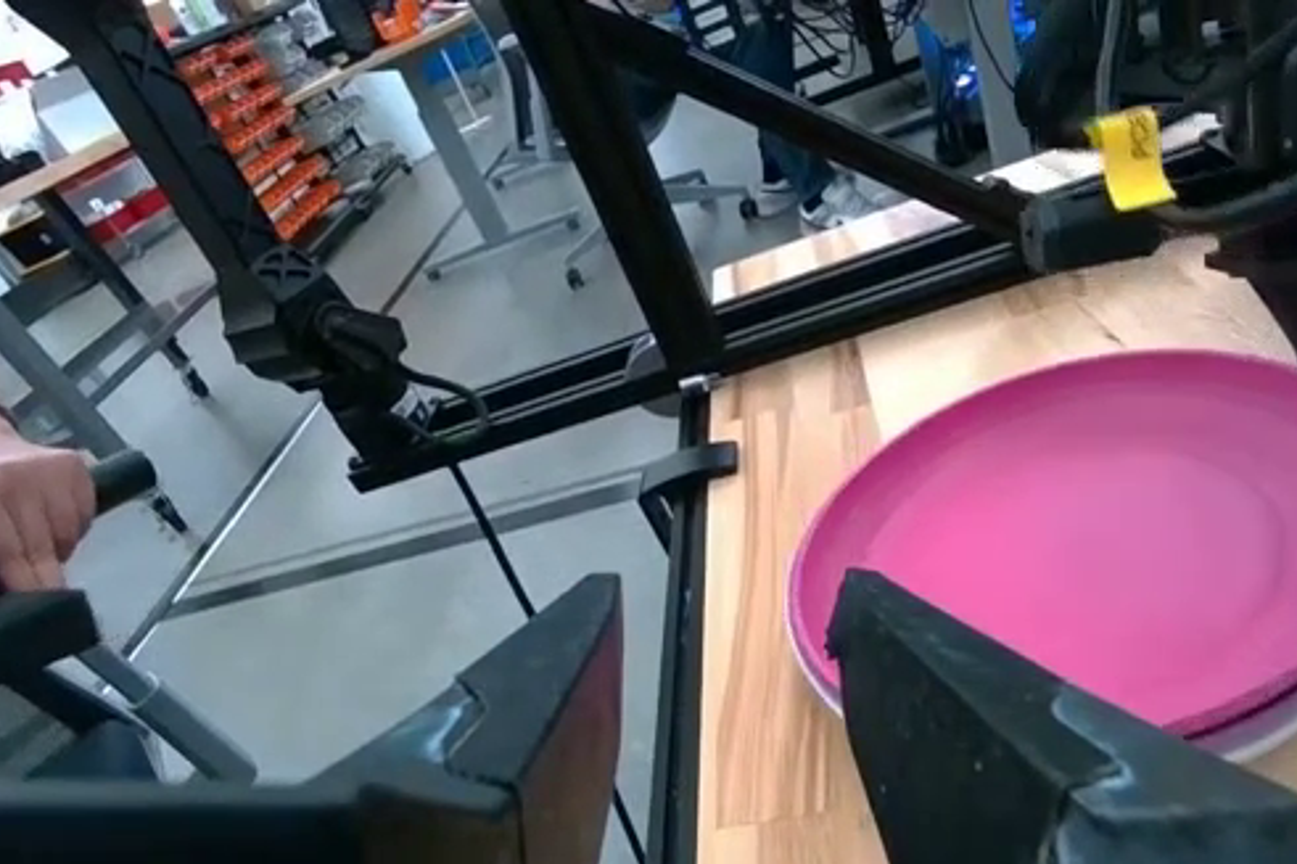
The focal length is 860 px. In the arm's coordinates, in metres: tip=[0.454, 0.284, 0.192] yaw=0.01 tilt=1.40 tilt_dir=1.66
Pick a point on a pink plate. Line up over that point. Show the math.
Pink plate: at (1121, 511)
Spot straight below the gripper: below the picture
Gap right in the picture ≈ 0.102 m
Gap up in the picture ≈ 0.173 m
Picture right, in the arm's axes = (cos(yaw), sin(yaw)) = (cos(0.01), sin(0.01)) = (1.000, 0.010)
Picture up, in the arm's axes = (-sin(yaw), cos(yaw)) = (-0.010, 1.000)
Move = gap right × picture right + gap up × picture up = 0.102 × (1.000, 0.010) + 0.173 × (-0.010, 1.000) = (0.100, 0.174) m
New position = tip + move = (0.454, 0.284) + (0.100, 0.174) = (0.554, 0.458) m
Length of the move = √(0.100² + 0.174²) = 0.201 m
Already lined up (within 0.02 m)? 0.201 ≥ 0.02, so no
